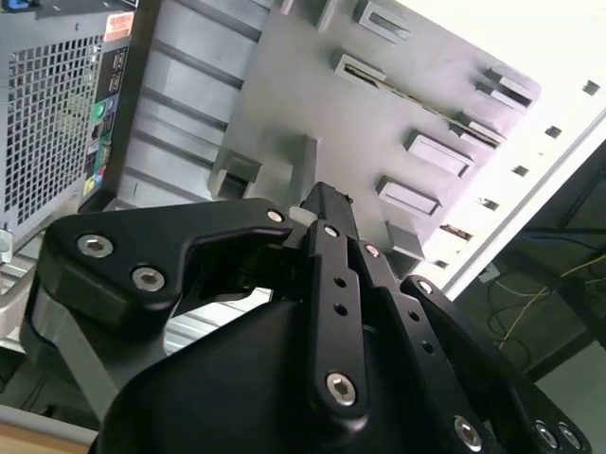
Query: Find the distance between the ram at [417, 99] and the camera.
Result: It's about 30 centimetres away.
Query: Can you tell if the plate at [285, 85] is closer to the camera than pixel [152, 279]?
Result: no
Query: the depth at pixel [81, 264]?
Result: Around 7 centimetres.
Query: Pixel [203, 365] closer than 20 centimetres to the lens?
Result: yes
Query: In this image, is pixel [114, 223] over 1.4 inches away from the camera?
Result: yes
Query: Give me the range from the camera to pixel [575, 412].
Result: Maybe 160 centimetres.
